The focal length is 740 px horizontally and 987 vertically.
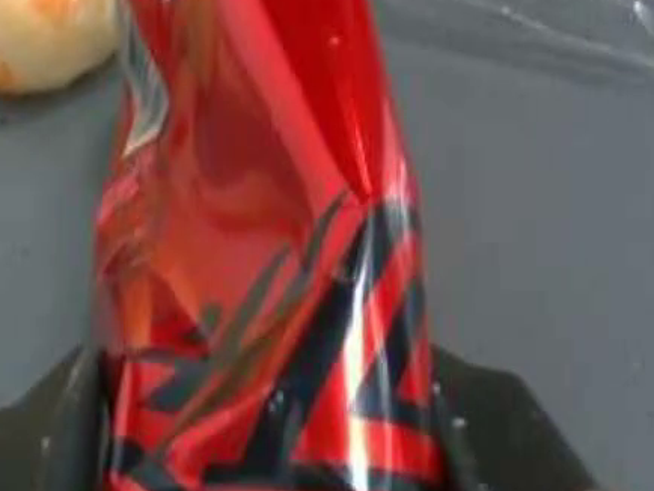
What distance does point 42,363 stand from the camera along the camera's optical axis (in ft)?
0.57

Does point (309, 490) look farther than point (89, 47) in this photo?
No

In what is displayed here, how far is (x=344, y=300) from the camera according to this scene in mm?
104

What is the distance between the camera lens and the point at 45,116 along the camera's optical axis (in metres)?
0.21

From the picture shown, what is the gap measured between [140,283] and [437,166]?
82 millimetres

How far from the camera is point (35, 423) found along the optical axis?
0.10 meters

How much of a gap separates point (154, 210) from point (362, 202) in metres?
0.04

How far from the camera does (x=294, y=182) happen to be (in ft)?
0.37

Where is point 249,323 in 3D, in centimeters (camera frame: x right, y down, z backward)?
(-1.2, 0.8, -10.7)

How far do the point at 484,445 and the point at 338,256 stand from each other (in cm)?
2.7

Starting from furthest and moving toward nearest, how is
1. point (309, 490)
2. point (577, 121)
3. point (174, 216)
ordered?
point (577, 121), point (174, 216), point (309, 490)

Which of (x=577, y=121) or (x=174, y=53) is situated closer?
(x=174, y=53)

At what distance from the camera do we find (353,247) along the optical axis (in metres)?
0.11

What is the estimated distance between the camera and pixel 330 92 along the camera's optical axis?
11.6 cm

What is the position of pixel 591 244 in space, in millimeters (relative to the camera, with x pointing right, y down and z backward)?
(51, 0, -162)

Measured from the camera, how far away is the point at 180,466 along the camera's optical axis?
3.88 inches

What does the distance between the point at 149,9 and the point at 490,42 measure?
86 millimetres

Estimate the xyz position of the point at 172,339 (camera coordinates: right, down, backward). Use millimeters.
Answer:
(-24, 11, -110)

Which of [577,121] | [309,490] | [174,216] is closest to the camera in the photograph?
[309,490]

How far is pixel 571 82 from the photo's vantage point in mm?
179

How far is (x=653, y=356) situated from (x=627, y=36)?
0.06m

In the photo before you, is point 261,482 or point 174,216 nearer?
point 261,482

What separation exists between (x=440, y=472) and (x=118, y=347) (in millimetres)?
50
